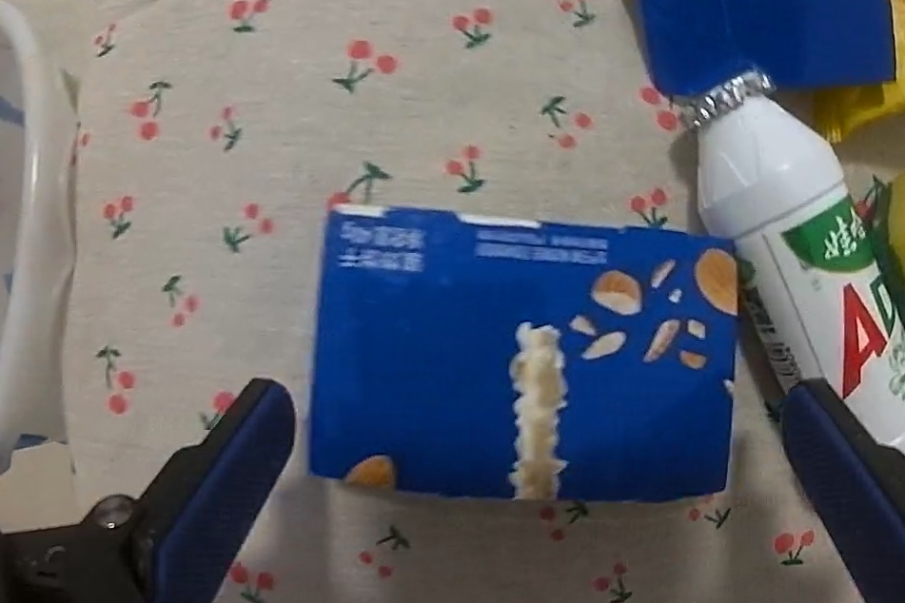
- Judging by the image, how wide do you think the blue carton at <489, 359> is, in mm? A rough figure will do. Don't use digits.
- Fifty-seven millimetres
- Work out how far the blue carton at <489, 359> is from the camera's viewpoint. Give it in mm. A rough figure will do. Don't use digits.
- One hundred fourteen millimetres
